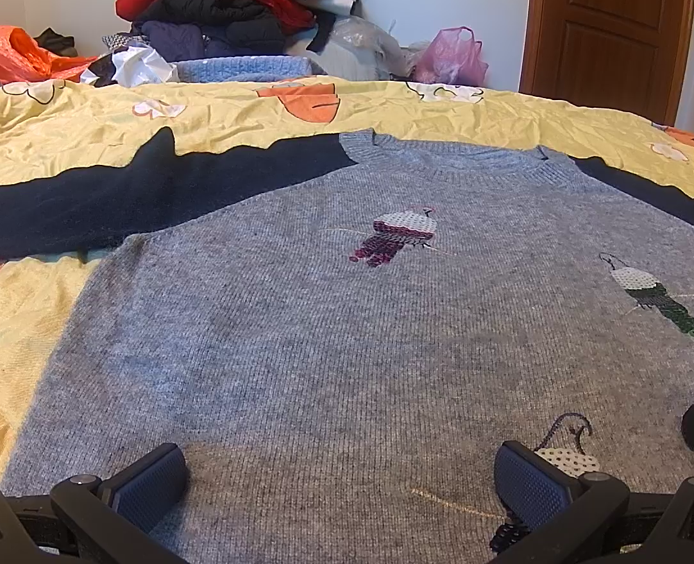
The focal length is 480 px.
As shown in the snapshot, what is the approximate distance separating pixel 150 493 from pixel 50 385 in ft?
0.257

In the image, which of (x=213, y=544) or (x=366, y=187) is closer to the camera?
(x=213, y=544)

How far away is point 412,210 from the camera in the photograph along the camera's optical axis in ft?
0.951

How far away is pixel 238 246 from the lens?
9.55 inches

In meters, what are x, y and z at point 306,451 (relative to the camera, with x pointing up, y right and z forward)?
(-0.052, -0.013, 0.142)

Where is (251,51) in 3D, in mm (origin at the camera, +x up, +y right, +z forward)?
(763, -307, 1427)

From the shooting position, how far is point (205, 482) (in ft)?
0.430

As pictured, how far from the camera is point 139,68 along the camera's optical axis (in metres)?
0.682

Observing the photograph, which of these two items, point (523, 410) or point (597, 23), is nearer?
point (523, 410)

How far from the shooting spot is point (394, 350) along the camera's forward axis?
0.181m

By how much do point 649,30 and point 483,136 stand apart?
222.0 cm

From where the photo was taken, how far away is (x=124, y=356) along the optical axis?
6.89 inches

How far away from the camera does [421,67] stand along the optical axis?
6.078ft

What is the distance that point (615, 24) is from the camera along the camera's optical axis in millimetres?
1804

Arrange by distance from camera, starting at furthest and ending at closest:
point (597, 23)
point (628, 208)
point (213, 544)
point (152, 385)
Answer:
point (597, 23) > point (628, 208) > point (152, 385) > point (213, 544)

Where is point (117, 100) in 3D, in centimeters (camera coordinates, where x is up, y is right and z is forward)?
(22.9, -27.7, 51.3)

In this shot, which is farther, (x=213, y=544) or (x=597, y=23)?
(x=597, y=23)

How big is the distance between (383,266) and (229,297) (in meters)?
0.076

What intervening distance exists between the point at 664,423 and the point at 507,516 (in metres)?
0.081

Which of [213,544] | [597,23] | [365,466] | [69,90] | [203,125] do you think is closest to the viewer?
[213,544]

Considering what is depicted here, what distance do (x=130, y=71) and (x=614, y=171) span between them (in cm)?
70.5

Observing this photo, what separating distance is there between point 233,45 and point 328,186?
1334mm

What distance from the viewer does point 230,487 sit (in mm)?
130
